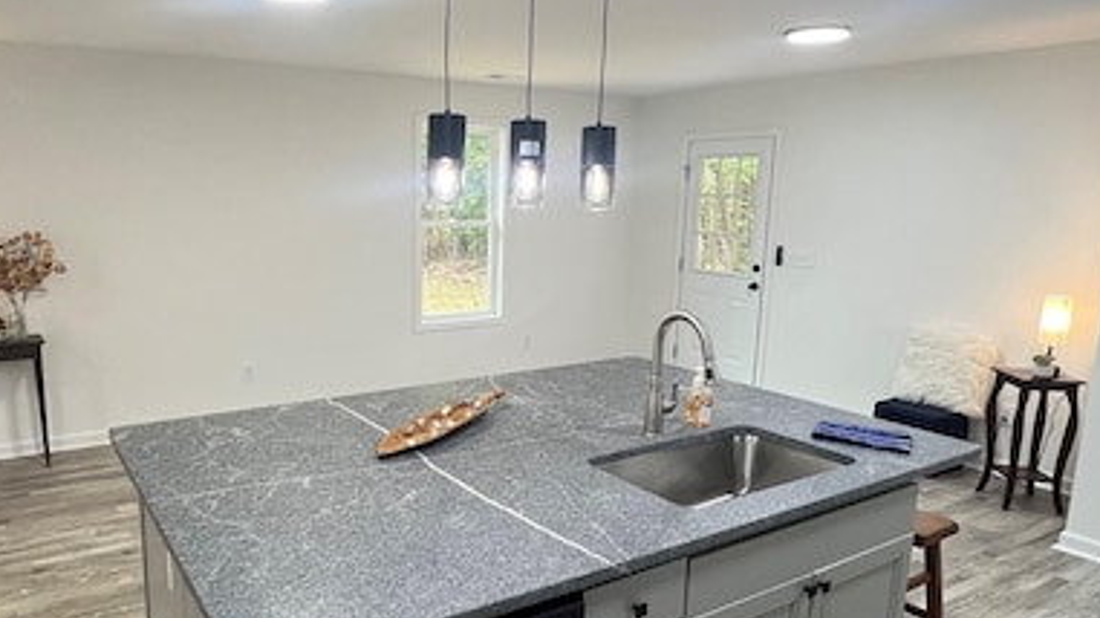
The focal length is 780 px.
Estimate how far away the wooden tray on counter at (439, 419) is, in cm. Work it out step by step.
Endpoints: (375, 452), (504, 395)
Physical size ~ 40.4 cm
Size in the image = sqrt((504 - 375)**2 + (452 - 395)**2) = 141 px
Distance = focal length * physical size / size in the image = 780 * 40.4 / 141 = 223.5 cm
